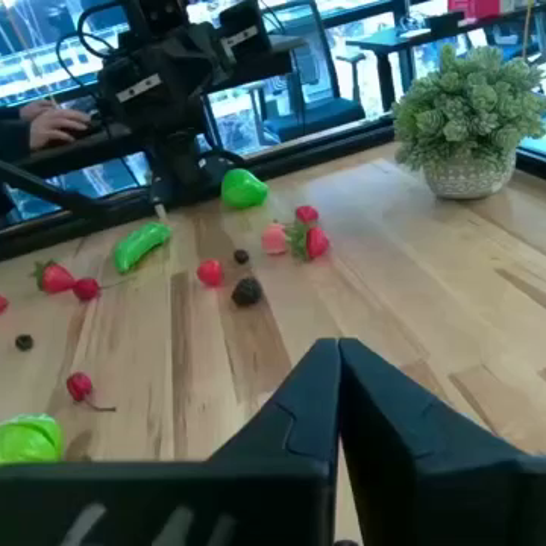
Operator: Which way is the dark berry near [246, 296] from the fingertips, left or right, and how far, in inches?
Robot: 2.0 in left
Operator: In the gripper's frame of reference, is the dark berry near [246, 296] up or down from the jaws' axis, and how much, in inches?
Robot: 4.6 in down
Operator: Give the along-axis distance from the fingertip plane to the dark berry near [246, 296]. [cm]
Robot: 30.6 cm
